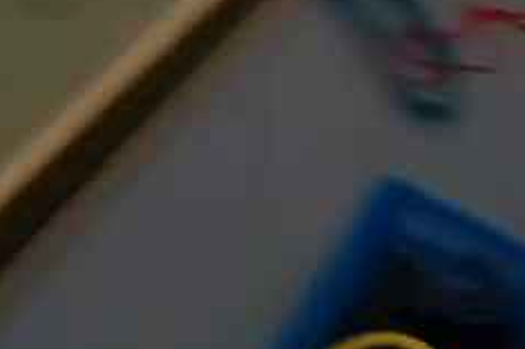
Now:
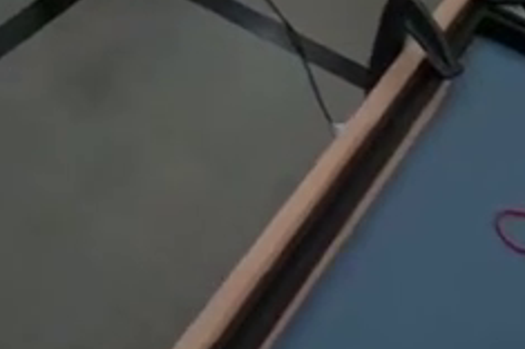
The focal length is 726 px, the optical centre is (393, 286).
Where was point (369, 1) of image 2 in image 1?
out of view
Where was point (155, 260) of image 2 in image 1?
hidden
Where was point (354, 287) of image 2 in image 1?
[245, 83]
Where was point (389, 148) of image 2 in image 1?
out of view
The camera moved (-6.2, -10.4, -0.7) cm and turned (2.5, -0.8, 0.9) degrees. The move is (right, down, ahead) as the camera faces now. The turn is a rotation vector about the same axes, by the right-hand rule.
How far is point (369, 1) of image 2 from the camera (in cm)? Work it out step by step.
Same point in image 1: out of view, so can't triangulate
Depth: about 192.1 cm
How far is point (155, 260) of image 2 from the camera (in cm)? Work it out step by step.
Same point in image 1: hidden, so can't triangulate
Depth: about 140.8 cm
